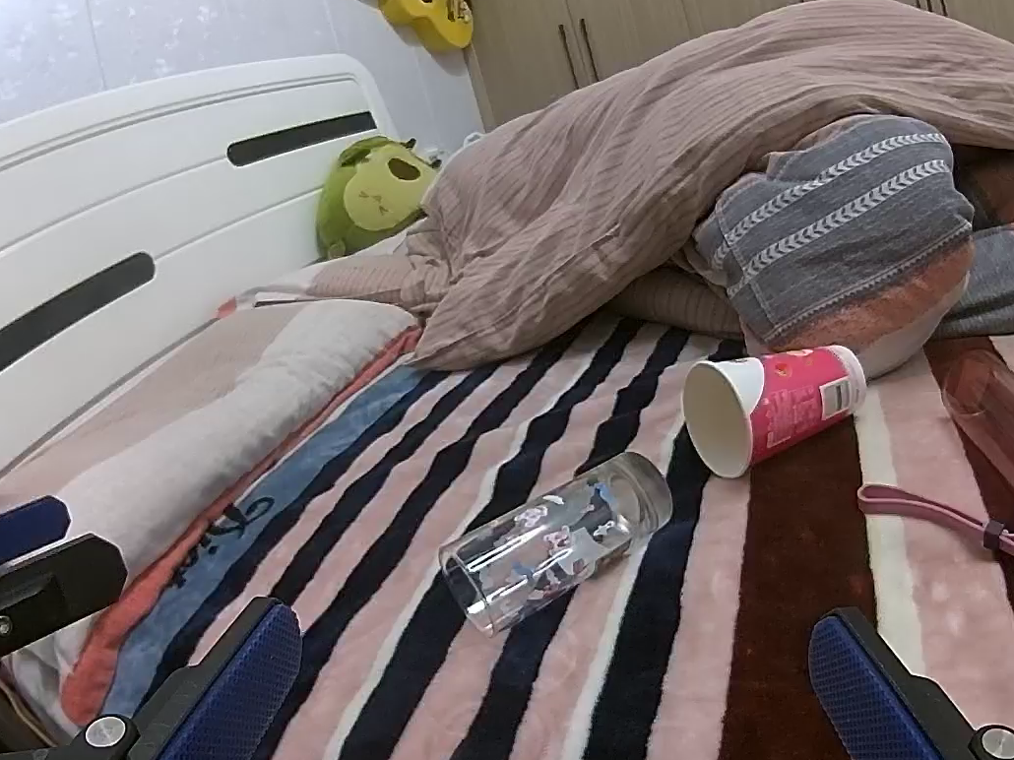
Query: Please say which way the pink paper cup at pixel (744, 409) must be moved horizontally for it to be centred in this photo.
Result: left
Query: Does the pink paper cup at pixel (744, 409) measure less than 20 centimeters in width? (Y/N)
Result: Y
